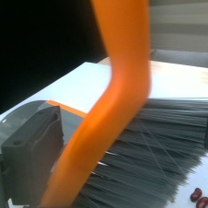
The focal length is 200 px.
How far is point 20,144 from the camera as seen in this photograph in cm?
7.1

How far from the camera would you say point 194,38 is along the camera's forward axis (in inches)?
53.49

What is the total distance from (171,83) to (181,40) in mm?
1196

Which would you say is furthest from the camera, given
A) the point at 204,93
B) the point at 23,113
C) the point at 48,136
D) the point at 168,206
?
the point at 23,113

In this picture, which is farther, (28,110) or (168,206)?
(28,110)

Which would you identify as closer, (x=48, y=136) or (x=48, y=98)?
(x=48, y=136)

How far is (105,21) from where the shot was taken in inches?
3.13

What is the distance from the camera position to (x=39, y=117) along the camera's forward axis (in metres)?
0.092

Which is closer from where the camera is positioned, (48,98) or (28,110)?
(28,110)

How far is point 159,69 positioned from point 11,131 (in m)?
0.356

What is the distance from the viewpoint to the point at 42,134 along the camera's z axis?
80mm

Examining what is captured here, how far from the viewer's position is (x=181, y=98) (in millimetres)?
344

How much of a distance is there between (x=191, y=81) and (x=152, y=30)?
1289mm

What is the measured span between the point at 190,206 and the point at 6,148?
0.200 meters

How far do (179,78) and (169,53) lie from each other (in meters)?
1.730

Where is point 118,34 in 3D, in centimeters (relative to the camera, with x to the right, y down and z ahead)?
(0.6, -2.8, 7.9)

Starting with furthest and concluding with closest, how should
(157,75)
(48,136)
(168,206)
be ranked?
(157,75) > (168,206) > (48,136)

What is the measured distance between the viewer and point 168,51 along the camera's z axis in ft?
6.685

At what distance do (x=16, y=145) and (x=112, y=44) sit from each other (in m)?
0.052

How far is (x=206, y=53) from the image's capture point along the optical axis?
1823mm

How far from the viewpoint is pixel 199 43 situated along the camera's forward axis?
4.450 ft

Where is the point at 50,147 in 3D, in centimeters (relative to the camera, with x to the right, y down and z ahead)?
(-2.4, 1.9, 9.0)

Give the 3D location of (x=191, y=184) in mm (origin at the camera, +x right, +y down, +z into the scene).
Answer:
(98, 91, 218)
